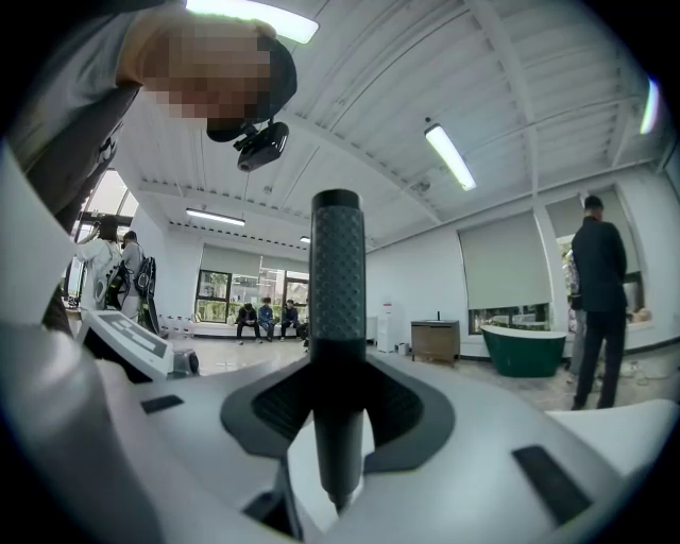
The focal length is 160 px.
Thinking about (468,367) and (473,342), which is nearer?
(468,367)

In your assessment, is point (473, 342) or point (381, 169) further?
point (473, 342)

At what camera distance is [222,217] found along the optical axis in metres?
2.437

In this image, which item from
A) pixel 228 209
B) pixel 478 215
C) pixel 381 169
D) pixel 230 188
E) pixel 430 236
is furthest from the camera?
pixel 430 236

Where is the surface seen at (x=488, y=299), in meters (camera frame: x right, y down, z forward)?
(2.559, 0.451, 2.243)

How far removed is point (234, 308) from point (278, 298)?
1.325 meters

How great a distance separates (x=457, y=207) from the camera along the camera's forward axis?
2557 millimetres

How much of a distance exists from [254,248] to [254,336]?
2480mm

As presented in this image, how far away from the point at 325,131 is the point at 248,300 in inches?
172.98

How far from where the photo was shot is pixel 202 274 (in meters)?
3.510

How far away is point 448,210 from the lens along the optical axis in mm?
2691

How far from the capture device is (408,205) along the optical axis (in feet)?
8.931

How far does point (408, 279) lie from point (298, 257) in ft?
10.954

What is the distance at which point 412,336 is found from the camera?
2680mm

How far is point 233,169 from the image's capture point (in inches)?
70.68

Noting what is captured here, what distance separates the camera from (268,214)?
277.2 cm

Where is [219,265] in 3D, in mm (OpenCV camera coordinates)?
(-3413, -233, 3825)
